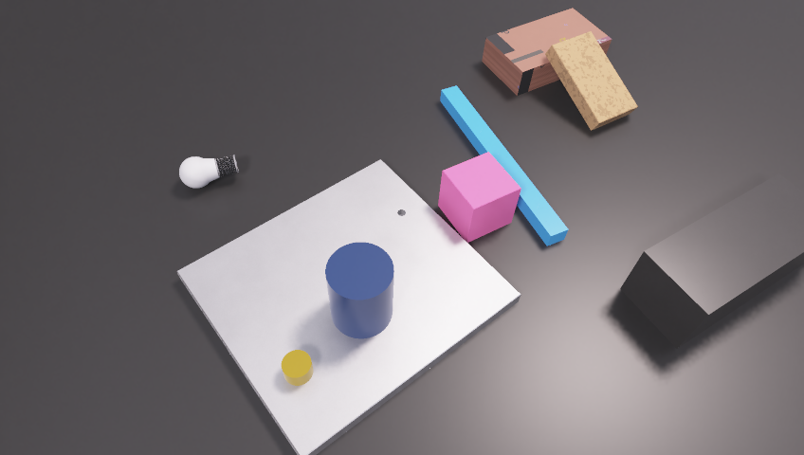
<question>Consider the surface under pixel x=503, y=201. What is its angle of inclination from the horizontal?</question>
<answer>About 89°</answer>
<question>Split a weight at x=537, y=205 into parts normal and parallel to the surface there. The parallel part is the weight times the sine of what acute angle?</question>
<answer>About 0°</answer>
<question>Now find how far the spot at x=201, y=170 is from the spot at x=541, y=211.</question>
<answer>About 23.7cm</answer>
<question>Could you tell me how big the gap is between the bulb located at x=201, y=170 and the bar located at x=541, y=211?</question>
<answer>About 17.2cm</answer>
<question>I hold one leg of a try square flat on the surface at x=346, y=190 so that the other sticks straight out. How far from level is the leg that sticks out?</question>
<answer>About 90°</answer>
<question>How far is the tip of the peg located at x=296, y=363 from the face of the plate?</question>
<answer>About 1.1cm</answer>
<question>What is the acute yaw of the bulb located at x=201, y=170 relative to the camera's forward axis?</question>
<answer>About 69°</answer>
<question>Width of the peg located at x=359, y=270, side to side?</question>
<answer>About 3.7cm</answer>
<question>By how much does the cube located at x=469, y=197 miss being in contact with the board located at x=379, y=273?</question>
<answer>About 0.4cm</answer>
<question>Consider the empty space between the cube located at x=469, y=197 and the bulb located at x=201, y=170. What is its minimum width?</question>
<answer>About 14.4cm</answer>
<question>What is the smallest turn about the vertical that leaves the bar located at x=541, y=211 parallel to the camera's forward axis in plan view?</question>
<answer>About 27°</answer>
